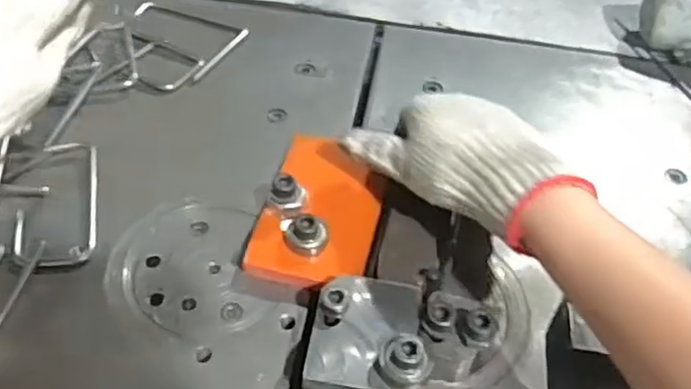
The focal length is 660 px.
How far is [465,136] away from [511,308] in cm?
11.8

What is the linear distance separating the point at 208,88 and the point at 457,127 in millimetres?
242

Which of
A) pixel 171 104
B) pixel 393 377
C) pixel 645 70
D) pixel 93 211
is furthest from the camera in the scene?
pixel 645 70

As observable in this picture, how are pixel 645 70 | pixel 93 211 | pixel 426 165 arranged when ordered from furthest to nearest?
pixel 645 70 > pixel 93 211 > pixel 426 165

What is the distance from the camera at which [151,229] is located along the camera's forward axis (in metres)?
0.444

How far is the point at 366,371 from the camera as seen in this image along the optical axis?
0.353 m

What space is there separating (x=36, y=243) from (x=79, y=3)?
165mm

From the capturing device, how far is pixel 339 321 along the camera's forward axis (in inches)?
14.85

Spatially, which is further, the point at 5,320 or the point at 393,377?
the point at 5,320

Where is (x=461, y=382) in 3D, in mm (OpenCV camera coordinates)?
(67, 109, 384)

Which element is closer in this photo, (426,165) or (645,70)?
(426,165)

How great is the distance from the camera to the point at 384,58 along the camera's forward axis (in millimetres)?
591

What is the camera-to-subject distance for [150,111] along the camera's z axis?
520 mm

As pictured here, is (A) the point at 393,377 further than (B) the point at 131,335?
No

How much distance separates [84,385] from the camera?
0.371m

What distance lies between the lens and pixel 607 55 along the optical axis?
61.2cm

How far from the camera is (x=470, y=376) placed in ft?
1.272

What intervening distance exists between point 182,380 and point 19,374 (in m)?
0.091

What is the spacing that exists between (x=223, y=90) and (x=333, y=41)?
0.115 meters

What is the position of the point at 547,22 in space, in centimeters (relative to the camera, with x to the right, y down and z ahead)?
(19.8, -16.9, 65.2)

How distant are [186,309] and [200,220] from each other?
0.069m

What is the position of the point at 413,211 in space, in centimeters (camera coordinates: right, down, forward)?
(4.6, 1.2, 44.8)

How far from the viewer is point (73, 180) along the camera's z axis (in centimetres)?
46.2
